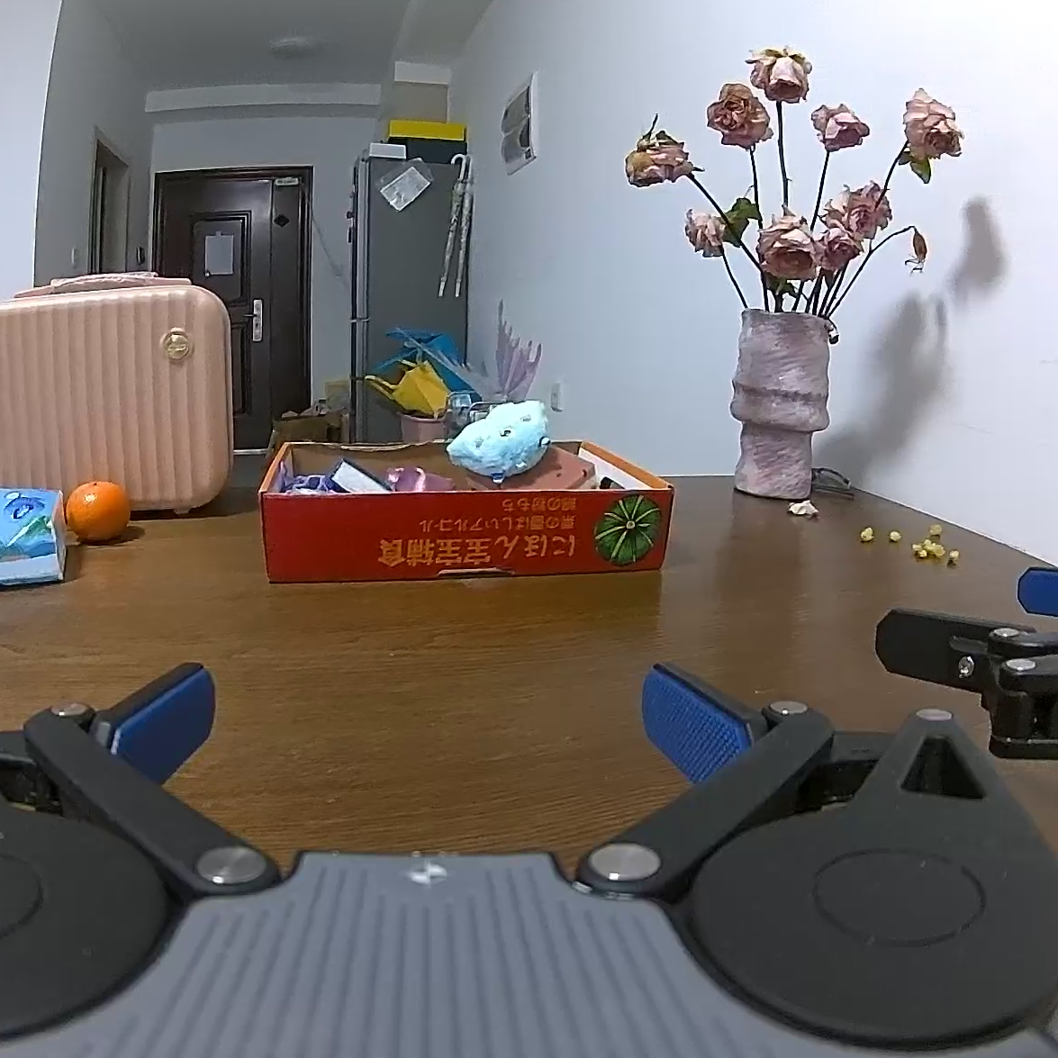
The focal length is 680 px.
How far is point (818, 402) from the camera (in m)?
0.74
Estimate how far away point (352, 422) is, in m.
3.54
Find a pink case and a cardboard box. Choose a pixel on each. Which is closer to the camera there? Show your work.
Pink case: at (91, 378), depth ≈ 60.4 cm
Cardboard box: at (611, 529), depth ≈ 52.2 cm
Depths: 52.2 < 60.4
Answer: cardboard box
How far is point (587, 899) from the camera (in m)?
0.05
